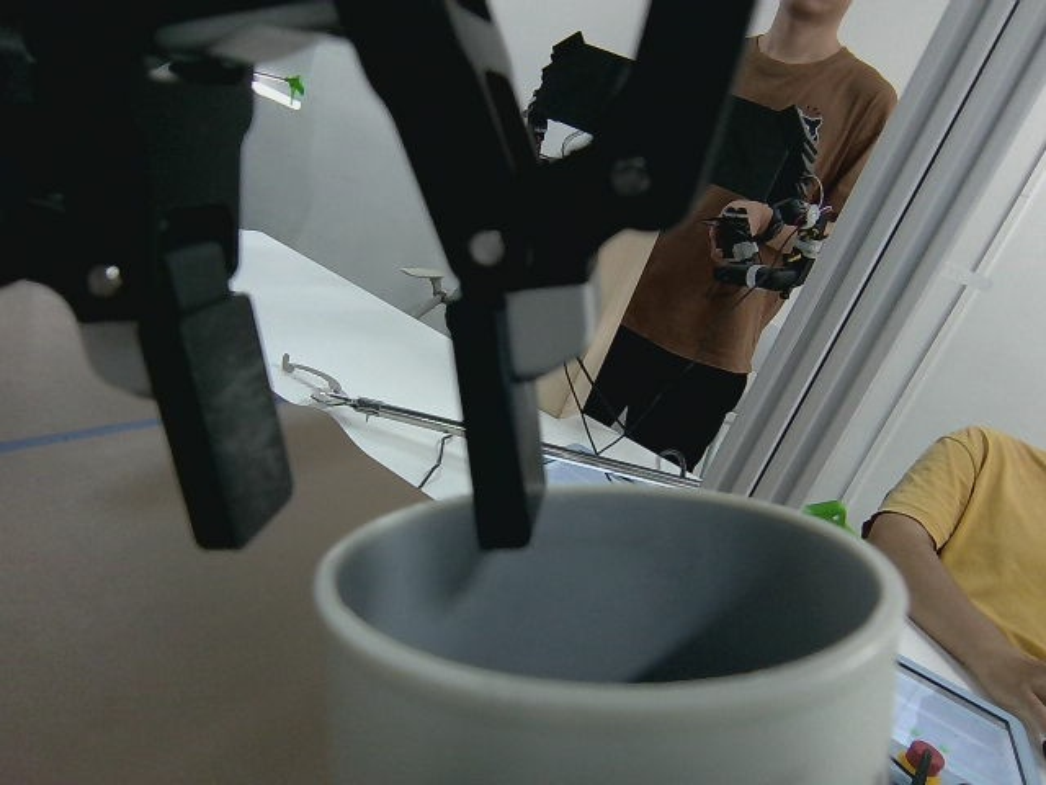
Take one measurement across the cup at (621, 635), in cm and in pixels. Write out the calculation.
Real size ~ 7.7 cm
Edge pixels: (329, 635), (898, 635)
Size in the image = 898 - 329 = 569 px
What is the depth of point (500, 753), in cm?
8.8
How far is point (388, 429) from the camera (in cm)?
96.3
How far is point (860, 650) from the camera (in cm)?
9.8
